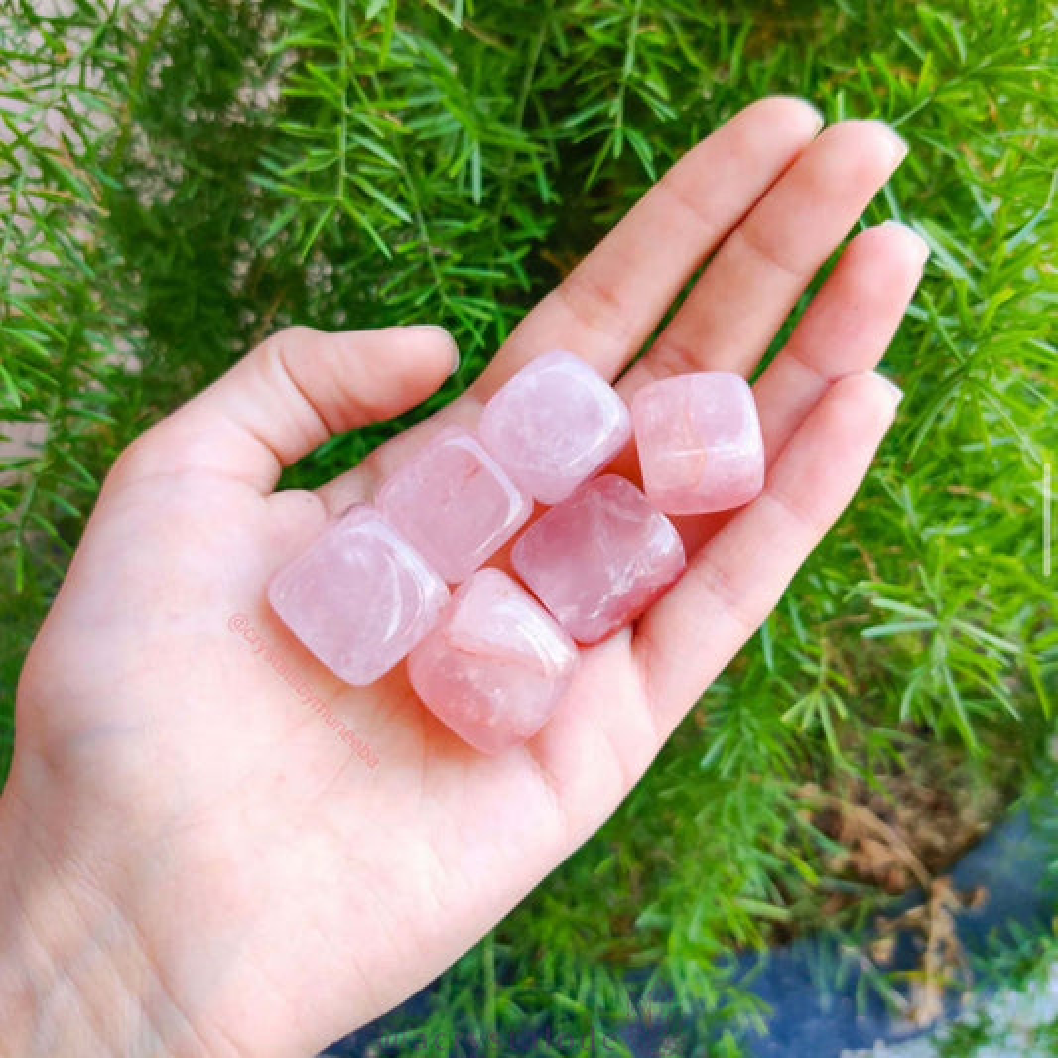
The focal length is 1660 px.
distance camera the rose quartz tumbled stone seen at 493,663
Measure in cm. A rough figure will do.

Close to 25 cm.

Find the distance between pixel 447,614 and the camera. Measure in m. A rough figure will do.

Maybe 0.25 m.

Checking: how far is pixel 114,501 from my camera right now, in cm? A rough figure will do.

The depth is 25 cm.

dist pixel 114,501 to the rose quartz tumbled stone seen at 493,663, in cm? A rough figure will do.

6 cm or so.

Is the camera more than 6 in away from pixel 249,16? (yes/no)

yes

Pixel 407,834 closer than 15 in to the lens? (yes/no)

yes

